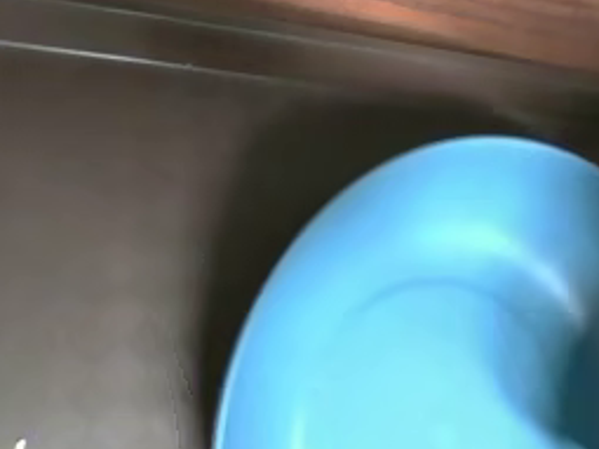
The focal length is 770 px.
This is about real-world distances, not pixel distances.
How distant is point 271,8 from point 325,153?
5.6cm

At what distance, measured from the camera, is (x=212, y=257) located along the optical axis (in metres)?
0.261

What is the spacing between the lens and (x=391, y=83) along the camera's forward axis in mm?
295

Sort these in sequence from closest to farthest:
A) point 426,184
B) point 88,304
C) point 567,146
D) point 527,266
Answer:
point 88,304 < point 426,184 < point 527,266 < point 567,146

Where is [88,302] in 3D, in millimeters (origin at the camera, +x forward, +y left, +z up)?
(245, 66, -25)

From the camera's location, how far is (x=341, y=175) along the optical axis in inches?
11.17

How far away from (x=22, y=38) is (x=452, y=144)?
143 millimetres

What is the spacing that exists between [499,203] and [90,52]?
152 mm

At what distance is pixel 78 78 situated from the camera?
25.4 centimetres

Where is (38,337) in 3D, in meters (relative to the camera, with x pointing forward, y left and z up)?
(0.238, 0.080, -0.035)

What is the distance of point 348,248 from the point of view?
25.8 centimetres

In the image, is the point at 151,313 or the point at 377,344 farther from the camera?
the point at 377,344

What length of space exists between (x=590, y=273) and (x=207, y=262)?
5.99 inches

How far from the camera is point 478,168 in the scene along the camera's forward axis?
272 millimetres

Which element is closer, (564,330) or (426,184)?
(426,184)

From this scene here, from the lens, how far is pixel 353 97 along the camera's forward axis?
11.41 inches

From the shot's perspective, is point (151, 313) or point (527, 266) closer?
point (151, 313)

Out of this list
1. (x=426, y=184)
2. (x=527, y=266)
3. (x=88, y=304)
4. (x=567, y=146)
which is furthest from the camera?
(x=567, y=146)

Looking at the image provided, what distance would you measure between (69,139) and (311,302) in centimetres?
9.3

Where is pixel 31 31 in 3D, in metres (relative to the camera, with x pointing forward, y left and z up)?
(0.250, 0.083, 0.060)

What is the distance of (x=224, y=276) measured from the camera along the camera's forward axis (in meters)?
0.262

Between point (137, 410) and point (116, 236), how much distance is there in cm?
5.6

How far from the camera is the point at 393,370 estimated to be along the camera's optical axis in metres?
0.276
